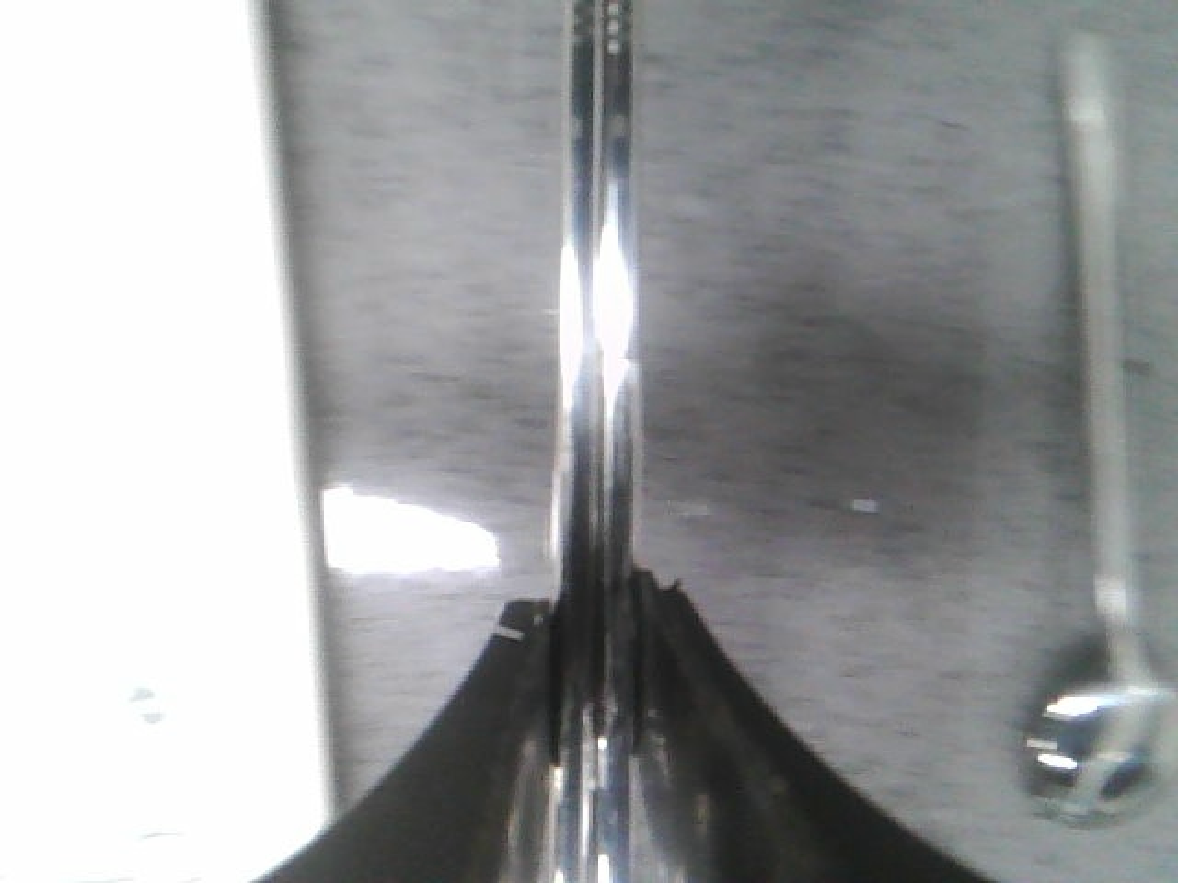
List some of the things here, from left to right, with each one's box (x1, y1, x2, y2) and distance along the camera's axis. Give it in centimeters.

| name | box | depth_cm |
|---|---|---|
| white rectangular board | [0, 0, 331, 883] | 20.6 |
| silver metal spoon | [1025, 33, 1178, 824] | 22.1 |

